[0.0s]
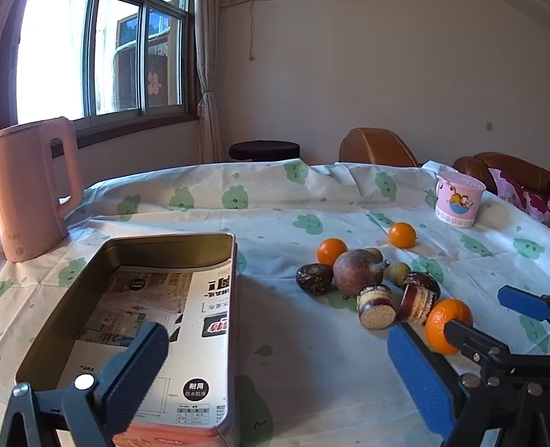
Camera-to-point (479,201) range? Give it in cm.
38.2
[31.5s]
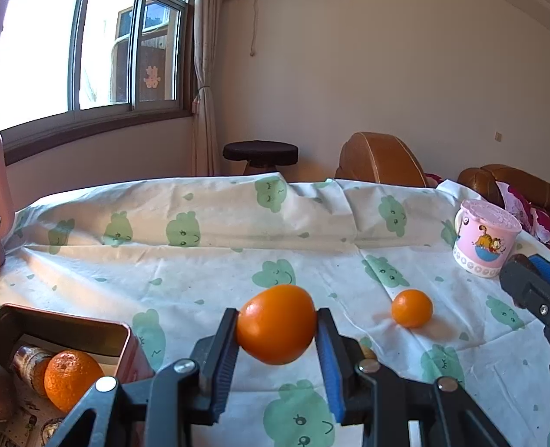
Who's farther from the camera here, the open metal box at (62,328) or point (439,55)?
point (439,55)
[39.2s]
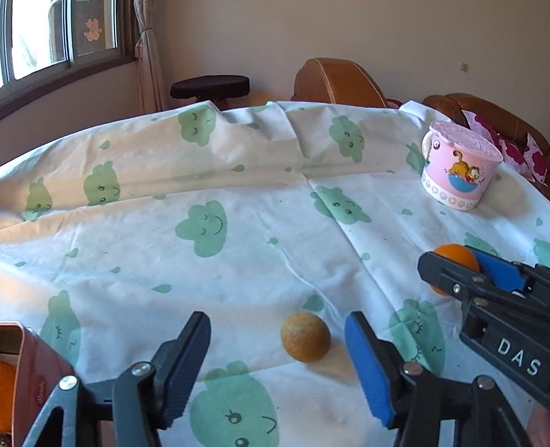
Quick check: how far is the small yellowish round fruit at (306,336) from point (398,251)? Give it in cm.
12.1
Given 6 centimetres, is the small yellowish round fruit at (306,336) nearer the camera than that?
no
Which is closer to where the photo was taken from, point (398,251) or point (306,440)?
point (306,440)
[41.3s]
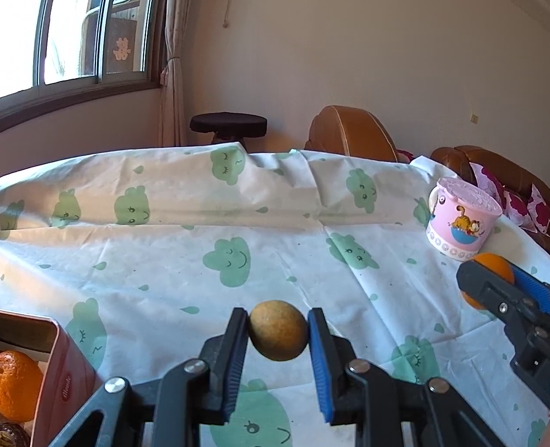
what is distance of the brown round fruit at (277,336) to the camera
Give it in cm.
10.0
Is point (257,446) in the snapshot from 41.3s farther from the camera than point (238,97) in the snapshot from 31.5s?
no
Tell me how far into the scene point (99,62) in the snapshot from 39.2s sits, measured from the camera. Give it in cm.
126.3
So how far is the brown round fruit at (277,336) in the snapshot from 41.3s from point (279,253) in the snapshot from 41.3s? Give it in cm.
15.6
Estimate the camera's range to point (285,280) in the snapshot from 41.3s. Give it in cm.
22.2
